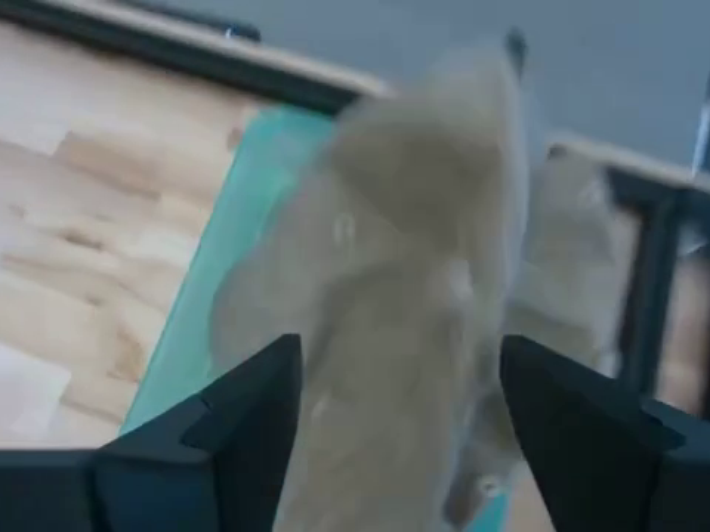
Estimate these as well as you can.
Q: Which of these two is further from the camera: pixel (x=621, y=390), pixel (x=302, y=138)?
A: Pixel (x=302, y=138).
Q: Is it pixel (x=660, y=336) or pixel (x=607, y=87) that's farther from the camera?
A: Pixel (x=607, y=87).
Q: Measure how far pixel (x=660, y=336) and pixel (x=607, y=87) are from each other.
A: 18.9 cm.
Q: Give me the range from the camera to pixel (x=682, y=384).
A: 28.4 cm.
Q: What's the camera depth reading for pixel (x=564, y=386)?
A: 7.8 cm.
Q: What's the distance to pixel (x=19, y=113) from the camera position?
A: 36.0 cm.
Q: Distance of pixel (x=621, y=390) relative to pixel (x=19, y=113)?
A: 43.3 cm.
